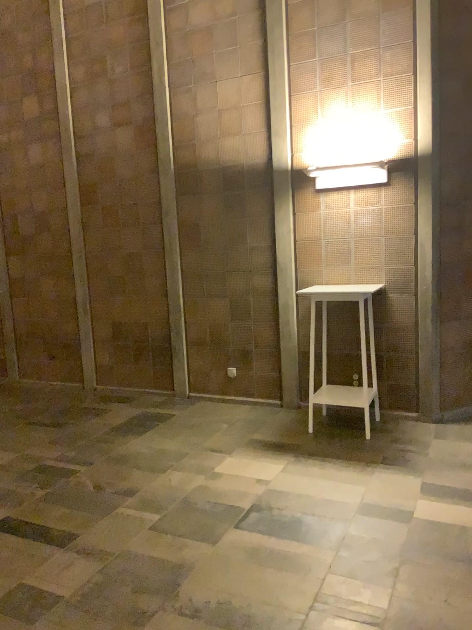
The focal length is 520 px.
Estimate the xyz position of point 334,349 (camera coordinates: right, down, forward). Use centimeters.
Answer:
(88, 37, 462)

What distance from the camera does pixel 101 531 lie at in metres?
2.92

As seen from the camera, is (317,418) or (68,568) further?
(317,418)

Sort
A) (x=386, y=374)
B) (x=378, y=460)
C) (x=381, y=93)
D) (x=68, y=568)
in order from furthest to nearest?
(x=386, y=374) > (x=381, y=93) > (x=378, y=460) > (x=68, y=568)

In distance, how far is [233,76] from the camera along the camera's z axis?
15.8 feet

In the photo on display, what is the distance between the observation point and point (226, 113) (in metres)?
4.90

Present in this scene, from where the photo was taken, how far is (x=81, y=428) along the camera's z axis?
4605 millimetres

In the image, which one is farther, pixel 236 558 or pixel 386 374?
pixel 386 374

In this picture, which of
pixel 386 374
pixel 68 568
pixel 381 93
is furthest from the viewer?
pixel 386 374

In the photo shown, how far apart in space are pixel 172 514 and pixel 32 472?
127 cm

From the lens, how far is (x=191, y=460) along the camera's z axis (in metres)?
3.85

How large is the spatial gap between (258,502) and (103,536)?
921 millimetres

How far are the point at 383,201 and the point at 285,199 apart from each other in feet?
2.84

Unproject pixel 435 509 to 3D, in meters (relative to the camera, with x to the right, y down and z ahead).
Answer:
(1.15, 1.16, 3.00)

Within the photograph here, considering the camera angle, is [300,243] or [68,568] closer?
[68,568]

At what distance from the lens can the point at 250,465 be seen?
12.2ft

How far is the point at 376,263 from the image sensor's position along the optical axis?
14.7 feet

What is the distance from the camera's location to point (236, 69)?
15.7 feet

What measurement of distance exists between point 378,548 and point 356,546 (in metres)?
0.11

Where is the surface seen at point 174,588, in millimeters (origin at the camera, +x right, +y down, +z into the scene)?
(-281, 1300, 2424)

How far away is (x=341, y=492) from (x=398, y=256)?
6.85ft

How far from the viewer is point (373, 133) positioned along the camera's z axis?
4.34 metres

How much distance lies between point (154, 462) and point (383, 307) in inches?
90.1
